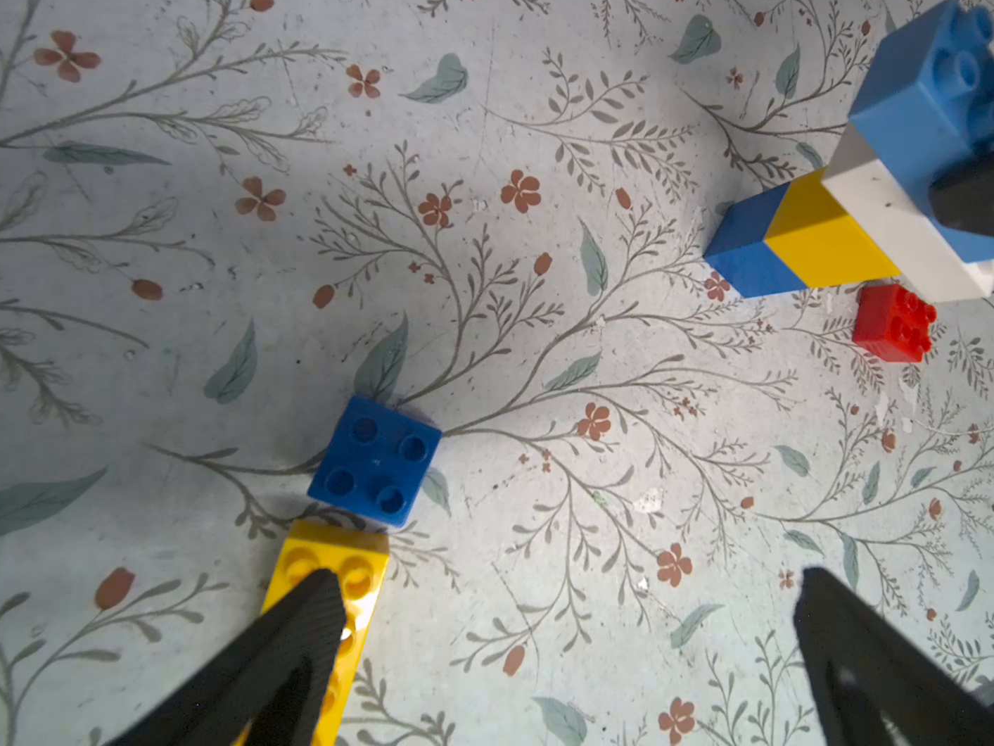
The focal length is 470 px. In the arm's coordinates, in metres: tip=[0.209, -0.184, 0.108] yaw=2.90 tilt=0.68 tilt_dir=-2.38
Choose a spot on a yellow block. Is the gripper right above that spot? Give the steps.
Yellow block: pixel (830, 233)
Spot straight below the gripper: (467, 485)
Error right in the picture ~ 0.114 m
Error up in the picture ~ 0.087 m
Picture right, in the arm's axes = (cos(yaw), sin(yaw)) = (cos(2.90), sin(2.90)) = (-0.971, 0.239)
Picture up, in the arm's axes = (-sin(yaw), cos(yaw)) = (-0.239, -0.971)
Move = error right * picture right + error up * picture up = 0.114 * (-0.971, 0.239) + 0.087 * (-0.239, -0.971) = (-0.131, -0.057) m
Target = tip + move = (0.209, -0.184) + (-0.131, -0.057) = (0.078, -0.241) m
Distance to move = sqrt((-0.131)**2 + (-0.057)**2) = 0.143 m
Lined up (within 0.02 m)? 0.143 >= 0.02, so no
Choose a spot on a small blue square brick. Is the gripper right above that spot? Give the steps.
Small blue square brick: pixel (375, 459)
Spot straight below the gripper: (467, 485)
Error right in the picture ~ -0.033 m
Error up in the picture ~ 0.014 m
Picture right, in the arm's axes = (cos(yaw), sin(yaw)) = (cos(2.90), sin(2.90)) = (-0.971, 0.239)
Picture up, in the arm's axes = (-sin(yaw), cos(yaw)) = (-0.239, -0.971)
Move = error right * picture right + error up * picture up = -0.033 * (-0.971, 0.239) + 0.014 * (-0.239, -0.971) = (0.029, -0.021) m
Target = tip + move = (0.209, -0.184) + (0.029, -0.021) = (0.238, -0.205) m
Distance to move = sqrt(0.029**2 + (-0.021)**2) = 0.036 m
Lined up (within 0.02 m)? 0.036 >= 0.02, so no
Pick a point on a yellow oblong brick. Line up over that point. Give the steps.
Yellow oblong brick: pixel (353, 548)
Spot straight below the gripper: (467, 485)
Error right in the picture ~ -0.039 m
Error up in the picture ~ -0.012 m
Picture right, in the arm's axes = (cos(yaw), sin(yaw)) = (cos(2.90), sin(2.90)) = (-0.971, 0.239)
Picture up, in the arm's axes = (-sin(yaw), cos(yaw)) = (-0.239, -0.971)
Move = error right * picture right + error up * picture up = -0.039 * (-0.971, 0.239) + (-0.012) * (-0.239, -0.971) = (0.041, 0.002) m
Target = tip + move = (0.209, -0.184) + (0.041, 0.002) = (0.250, -0.182) m
Distance to move = sqrt(0.041**2 + 0.002**2) = 0.041 m
Lined up before moving (within 0.02 m)? 0.041 >= 0.02, so no
